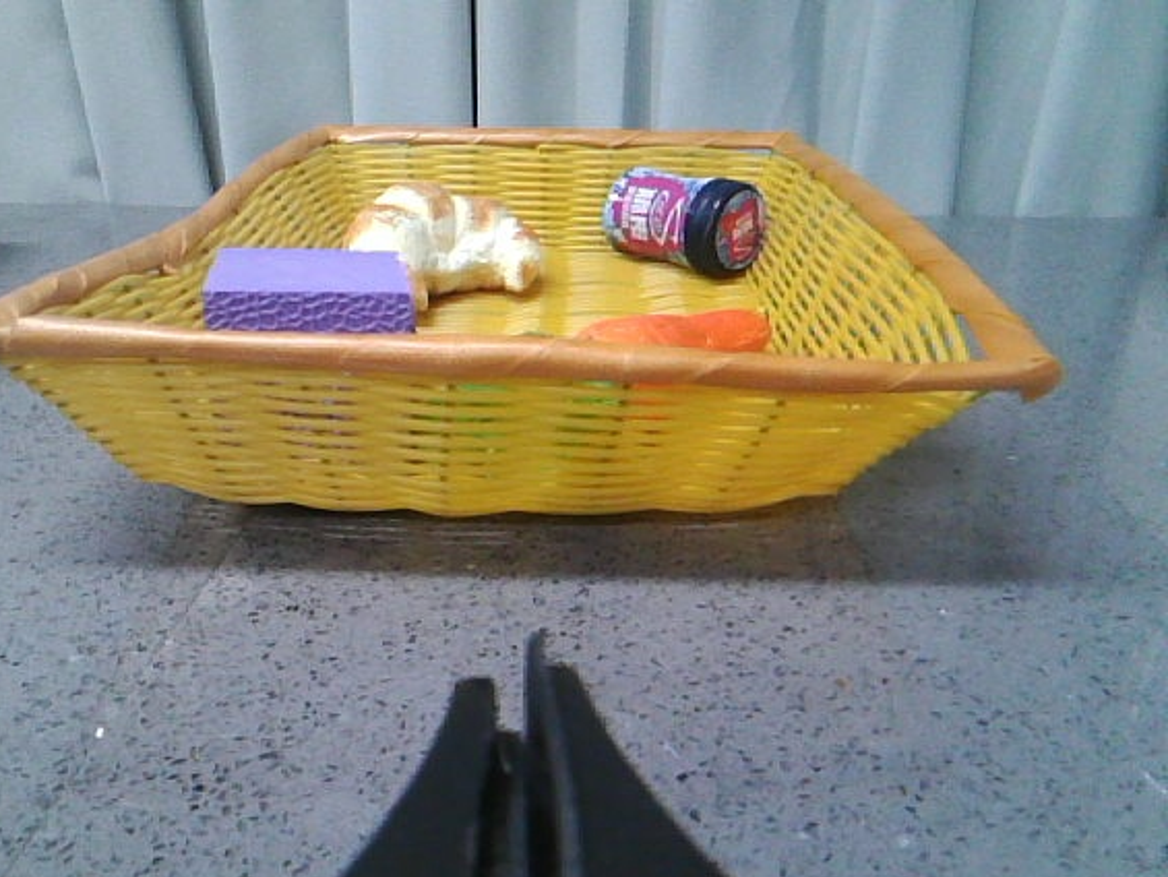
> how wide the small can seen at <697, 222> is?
44 millimetres
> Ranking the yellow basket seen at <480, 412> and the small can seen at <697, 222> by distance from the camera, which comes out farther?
The small can
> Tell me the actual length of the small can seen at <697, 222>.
88 millimetres
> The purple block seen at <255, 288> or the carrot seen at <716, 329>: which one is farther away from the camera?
The carrot
